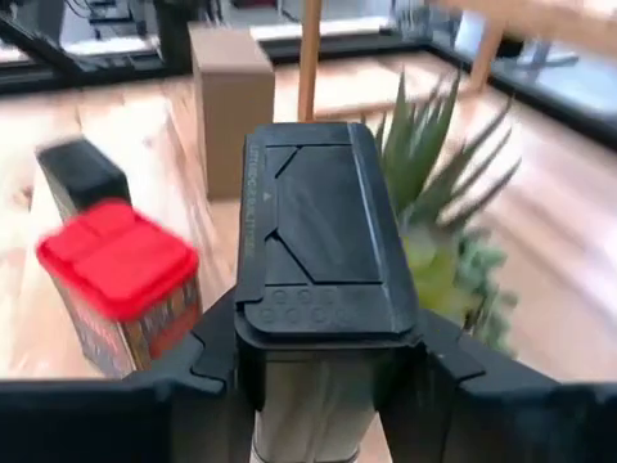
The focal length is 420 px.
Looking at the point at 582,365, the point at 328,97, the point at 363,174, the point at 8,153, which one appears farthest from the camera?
the point at 328,97

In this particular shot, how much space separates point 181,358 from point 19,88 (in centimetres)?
53.0

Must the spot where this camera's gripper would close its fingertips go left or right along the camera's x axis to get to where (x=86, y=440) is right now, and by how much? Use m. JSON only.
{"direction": "left", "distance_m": 0.020}

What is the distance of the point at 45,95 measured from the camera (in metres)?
0.456

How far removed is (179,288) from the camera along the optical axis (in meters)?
0.172

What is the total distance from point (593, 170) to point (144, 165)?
42.7 centimetres

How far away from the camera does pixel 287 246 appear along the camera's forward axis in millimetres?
77

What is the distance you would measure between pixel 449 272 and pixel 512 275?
132mm

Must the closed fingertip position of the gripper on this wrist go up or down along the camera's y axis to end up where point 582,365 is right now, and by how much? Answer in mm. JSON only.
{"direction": "down", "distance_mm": 59}

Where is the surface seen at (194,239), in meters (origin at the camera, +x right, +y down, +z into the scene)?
(-0.084, 0.006, 0.299)

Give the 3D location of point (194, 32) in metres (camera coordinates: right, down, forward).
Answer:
(-0.092, -0.160, 0.328)

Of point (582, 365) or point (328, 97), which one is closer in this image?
point (582, 365)

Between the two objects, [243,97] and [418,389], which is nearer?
[418,389]

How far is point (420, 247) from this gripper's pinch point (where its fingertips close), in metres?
0.100

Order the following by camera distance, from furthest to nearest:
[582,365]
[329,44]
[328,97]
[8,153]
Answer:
[329,44], [328,97], [8,153], [582,365]

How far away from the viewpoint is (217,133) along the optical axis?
0.967ft

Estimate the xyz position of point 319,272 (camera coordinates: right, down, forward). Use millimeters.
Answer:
(2, 7, 74)

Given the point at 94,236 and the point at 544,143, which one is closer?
the point at 94,236

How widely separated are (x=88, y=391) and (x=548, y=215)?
0.394 m

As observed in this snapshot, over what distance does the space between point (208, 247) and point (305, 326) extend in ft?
0.784

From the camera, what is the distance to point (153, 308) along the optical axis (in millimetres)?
164

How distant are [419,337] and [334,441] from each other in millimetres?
44

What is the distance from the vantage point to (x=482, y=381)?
60 millimetres

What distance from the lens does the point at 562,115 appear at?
1.623 ft

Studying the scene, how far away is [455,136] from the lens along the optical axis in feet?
1.494

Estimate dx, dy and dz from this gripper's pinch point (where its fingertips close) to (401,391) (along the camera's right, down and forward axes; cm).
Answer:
(1.6, 1.1, -3.0)

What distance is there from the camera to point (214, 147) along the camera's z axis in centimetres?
30.1
